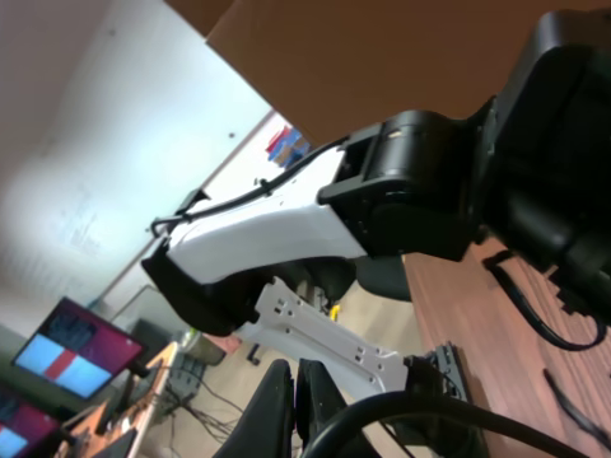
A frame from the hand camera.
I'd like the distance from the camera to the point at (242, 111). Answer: 245.9 centimeters.
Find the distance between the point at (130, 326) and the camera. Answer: 329.8 centimeters.
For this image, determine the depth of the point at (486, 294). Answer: 67.2 centimeters.
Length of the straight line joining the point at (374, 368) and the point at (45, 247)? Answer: 318.3 centimeters.
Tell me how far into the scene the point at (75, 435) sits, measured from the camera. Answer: 190.4 centimeters.
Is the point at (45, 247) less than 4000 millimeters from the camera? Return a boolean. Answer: True
